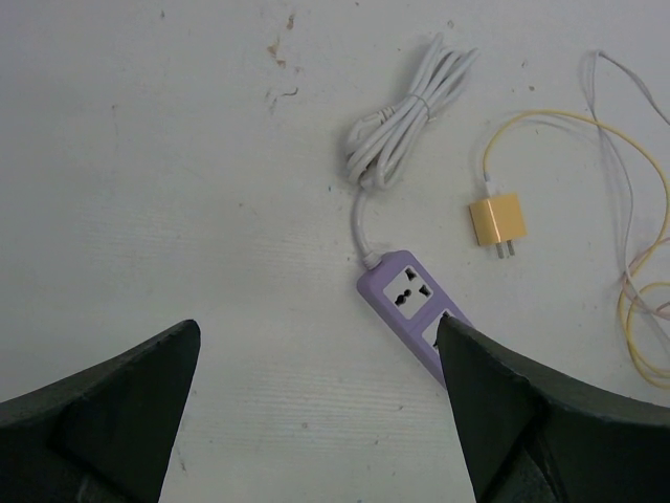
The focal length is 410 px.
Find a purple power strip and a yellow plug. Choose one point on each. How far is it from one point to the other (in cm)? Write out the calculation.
Purple power strip: at (399, 288), depth ≈ 33.5 cm
Yellow plug: at (496, 214), depth ≈ 36.9 cm
Difference across the image ≈ 11.3 cm
Depth difference = 36.9 − 33.5 = 3.4 cm
Straight-line distance = √(difference across the image² + depth difference²) = √(11.3² + 3.4²) = 11.8 cm
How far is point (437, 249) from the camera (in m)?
0.38
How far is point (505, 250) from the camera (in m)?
0.40
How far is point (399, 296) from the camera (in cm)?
33.9
